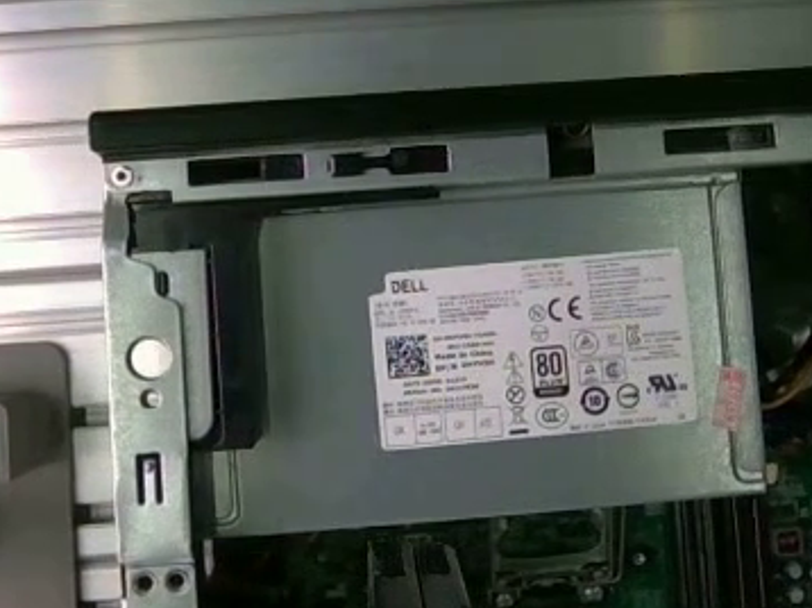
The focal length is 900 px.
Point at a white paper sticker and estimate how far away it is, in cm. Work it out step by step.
Location: (565, 345)
Edges: (376, 362), (688, 336)
Span in pixels = √((688 − 376)² + (362 − 336)²) = 313 px
Physical span ≈ 7.6 cm
Distance = focal length × physical span / span in pixels = 900 × 7.6 / 313 = 21.9 cm
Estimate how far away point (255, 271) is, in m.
0.214
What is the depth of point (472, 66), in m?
0.382
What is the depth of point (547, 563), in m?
0.346
